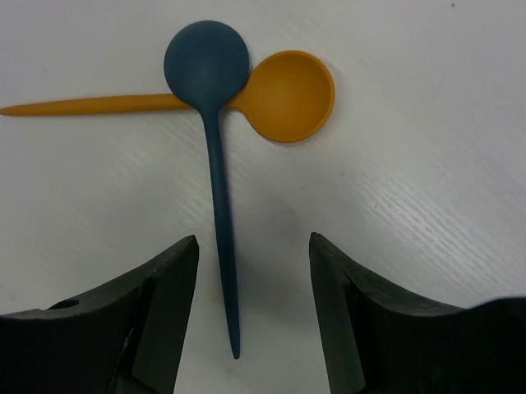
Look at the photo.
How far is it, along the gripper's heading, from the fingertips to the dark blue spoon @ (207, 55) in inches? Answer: 2.6
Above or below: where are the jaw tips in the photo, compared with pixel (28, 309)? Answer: Above
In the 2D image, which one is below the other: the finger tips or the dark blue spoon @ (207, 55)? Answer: The finger tips
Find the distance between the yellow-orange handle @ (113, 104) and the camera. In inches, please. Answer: 6.4
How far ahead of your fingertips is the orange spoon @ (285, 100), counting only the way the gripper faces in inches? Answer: 2.1
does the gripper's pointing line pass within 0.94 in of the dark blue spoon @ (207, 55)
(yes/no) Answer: No
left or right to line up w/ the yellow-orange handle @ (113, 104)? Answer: left
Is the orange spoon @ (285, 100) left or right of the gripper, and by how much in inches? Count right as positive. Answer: 0.6
